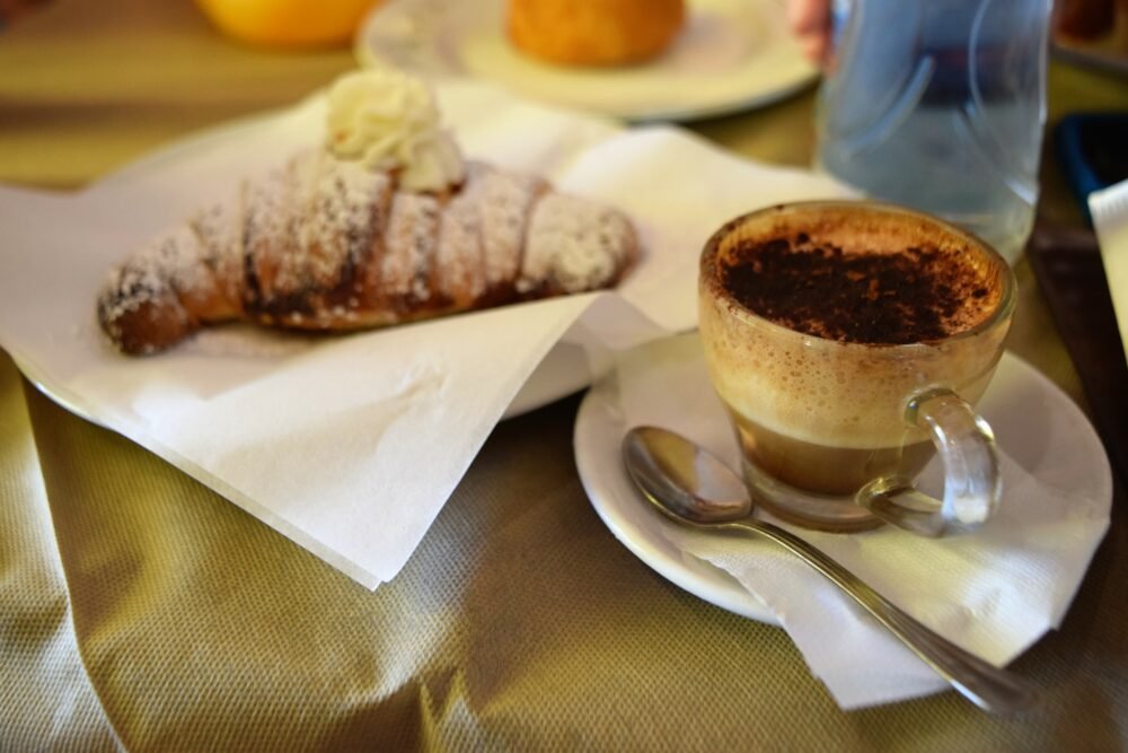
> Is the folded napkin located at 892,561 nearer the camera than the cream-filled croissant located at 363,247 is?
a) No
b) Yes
b
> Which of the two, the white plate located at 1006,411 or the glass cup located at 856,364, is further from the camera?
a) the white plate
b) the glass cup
a
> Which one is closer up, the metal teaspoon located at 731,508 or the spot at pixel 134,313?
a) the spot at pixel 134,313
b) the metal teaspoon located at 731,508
b
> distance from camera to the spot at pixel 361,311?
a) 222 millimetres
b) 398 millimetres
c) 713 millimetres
b
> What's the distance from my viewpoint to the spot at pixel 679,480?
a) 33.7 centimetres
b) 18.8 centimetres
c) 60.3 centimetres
a
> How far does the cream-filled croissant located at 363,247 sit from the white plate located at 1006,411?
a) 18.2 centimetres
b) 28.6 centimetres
a
